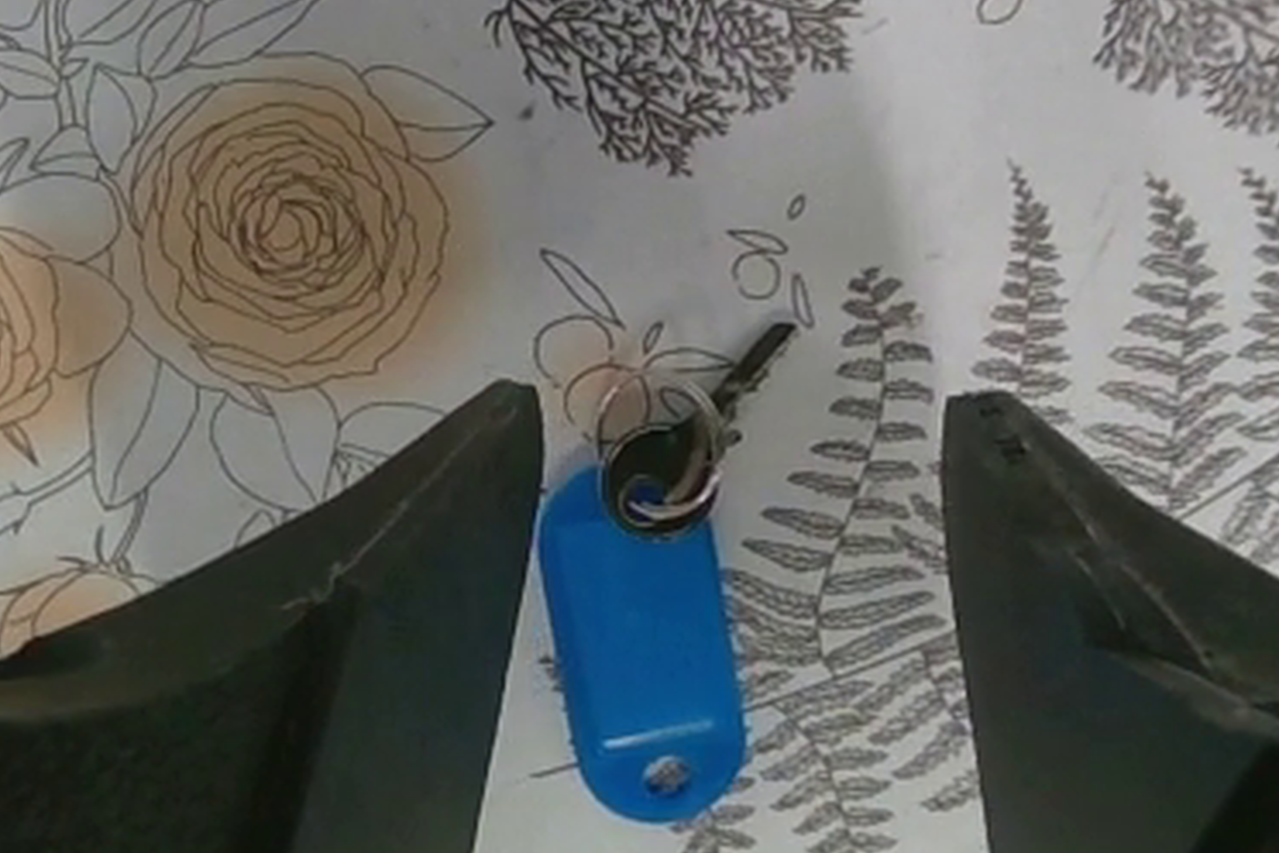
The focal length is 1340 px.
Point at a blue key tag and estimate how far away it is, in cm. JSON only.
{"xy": [634, 600], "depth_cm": 16.8}
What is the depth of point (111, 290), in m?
0.159
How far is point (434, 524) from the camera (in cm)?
10.2
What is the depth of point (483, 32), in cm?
16.0
